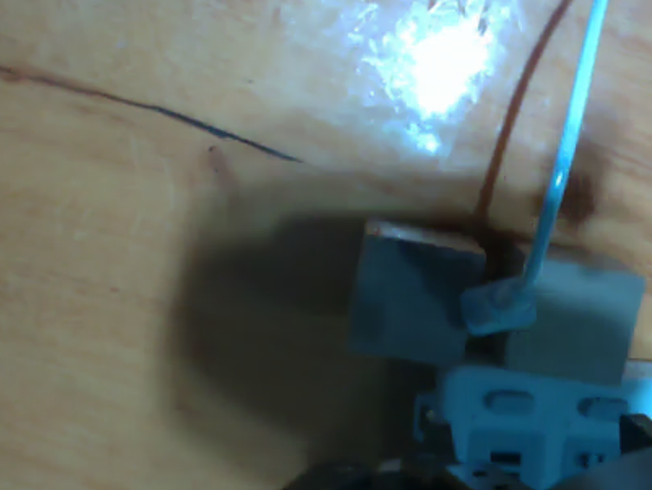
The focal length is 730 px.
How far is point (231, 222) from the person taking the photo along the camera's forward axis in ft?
1.122

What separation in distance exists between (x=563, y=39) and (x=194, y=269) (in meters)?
0.196

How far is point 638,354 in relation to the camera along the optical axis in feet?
1.104

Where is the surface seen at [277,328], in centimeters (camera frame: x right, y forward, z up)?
(-2.3, 34.8, -3.9)

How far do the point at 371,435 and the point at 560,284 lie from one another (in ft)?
0.405

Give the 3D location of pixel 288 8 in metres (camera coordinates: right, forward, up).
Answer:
(-0.016, 0.327, 0.102)

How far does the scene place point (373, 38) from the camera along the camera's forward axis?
0.326 meters

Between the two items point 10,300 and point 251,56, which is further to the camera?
point 10,300

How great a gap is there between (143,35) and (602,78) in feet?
0.664

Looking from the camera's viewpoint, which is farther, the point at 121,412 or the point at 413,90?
the point at 121,412

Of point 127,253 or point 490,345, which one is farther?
point 127,253

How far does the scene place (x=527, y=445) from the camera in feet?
1.031

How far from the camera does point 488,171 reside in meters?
0.330

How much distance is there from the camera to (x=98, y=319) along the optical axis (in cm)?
35.3

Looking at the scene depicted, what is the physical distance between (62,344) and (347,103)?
0.172 meters

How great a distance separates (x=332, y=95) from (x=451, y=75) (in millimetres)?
54

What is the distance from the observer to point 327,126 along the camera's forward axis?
333mm

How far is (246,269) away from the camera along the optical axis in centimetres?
34.5

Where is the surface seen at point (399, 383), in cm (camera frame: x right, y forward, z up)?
(3.5, 34.7, -6.6)

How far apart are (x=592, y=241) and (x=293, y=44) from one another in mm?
162

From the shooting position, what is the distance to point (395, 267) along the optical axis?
11.26 inches
